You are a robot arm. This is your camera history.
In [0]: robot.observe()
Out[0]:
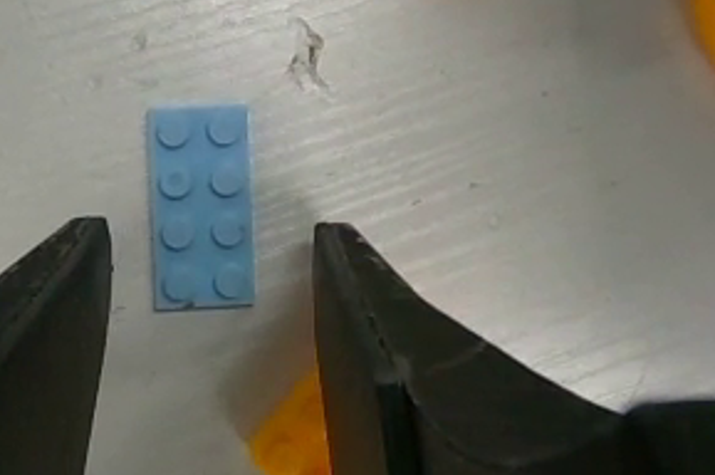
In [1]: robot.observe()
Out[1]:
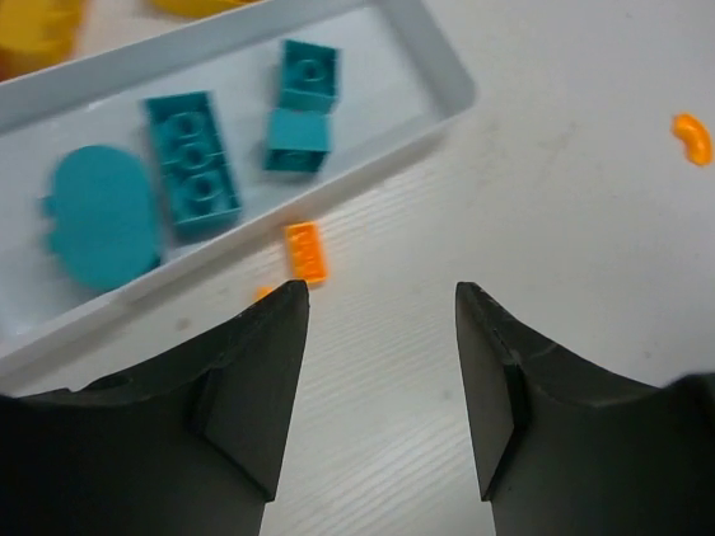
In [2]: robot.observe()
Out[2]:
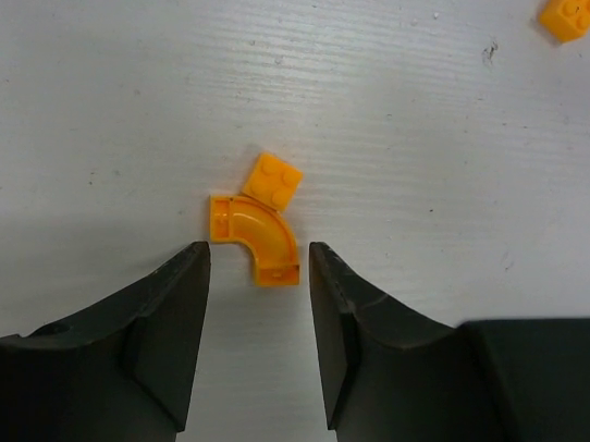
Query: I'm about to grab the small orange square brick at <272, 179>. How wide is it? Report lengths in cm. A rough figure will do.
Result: From the image, the width of the small orange square brick at <272, 179> is estimated at 2 cm.
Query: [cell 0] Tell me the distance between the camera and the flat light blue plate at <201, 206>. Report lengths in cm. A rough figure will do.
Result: Looking through the camera, the flat light blue plate at <201, 206> is about 16 cm away.
